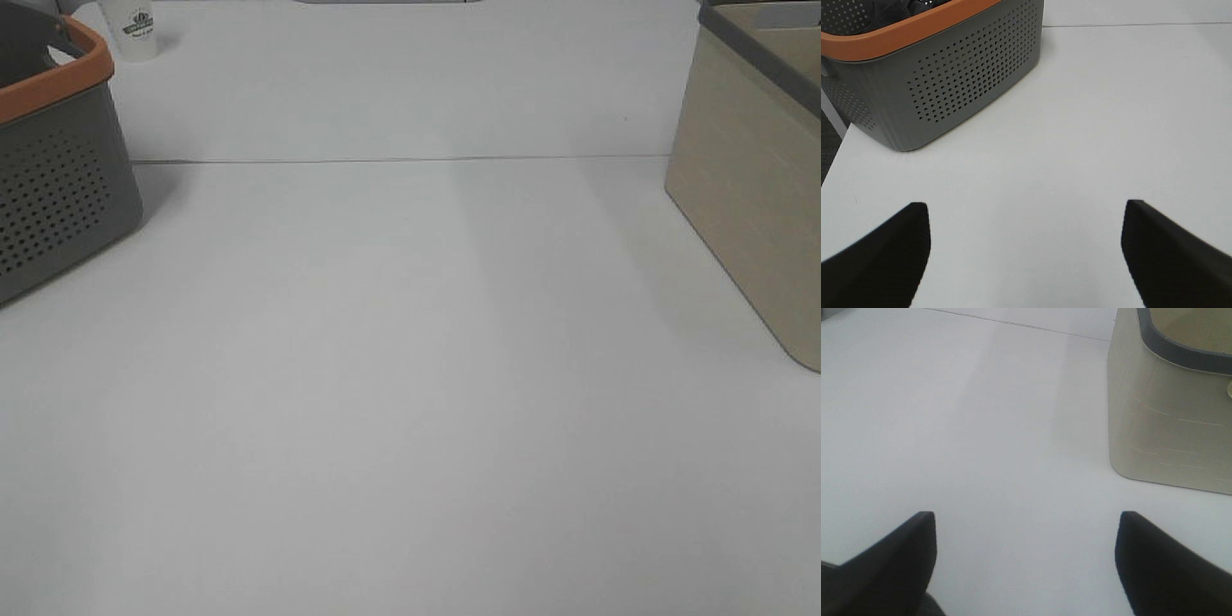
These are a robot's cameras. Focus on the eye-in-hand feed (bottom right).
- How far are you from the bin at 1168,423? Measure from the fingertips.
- approx. 12 in
